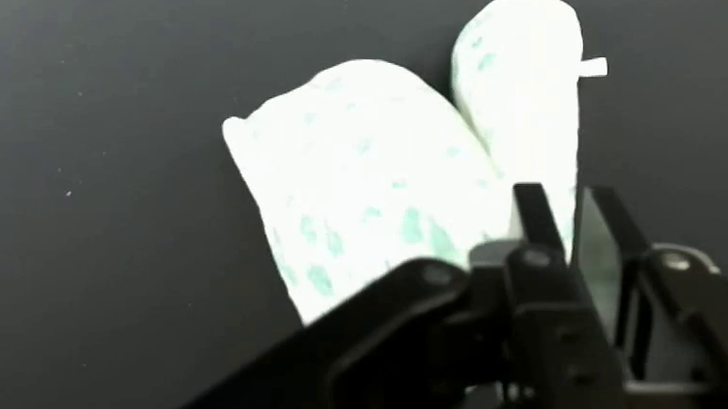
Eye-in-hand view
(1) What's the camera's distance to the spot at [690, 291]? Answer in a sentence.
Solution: From the lens, the spot at [690, 291] is about 11.3 centimetres away.
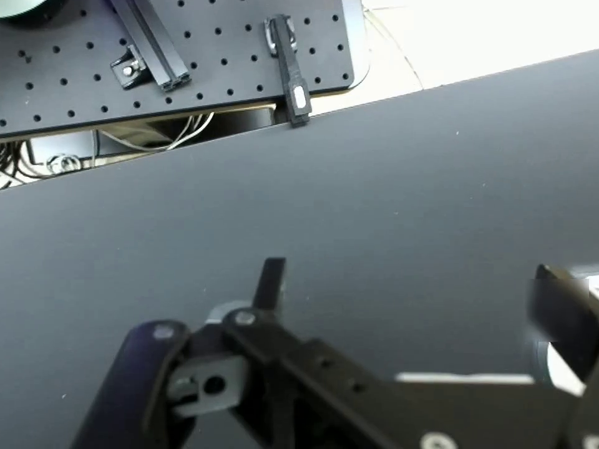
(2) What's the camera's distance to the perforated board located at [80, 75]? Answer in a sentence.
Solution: From the lens, the perforated board located at [80, 75] is about 45.0 centimetres away.
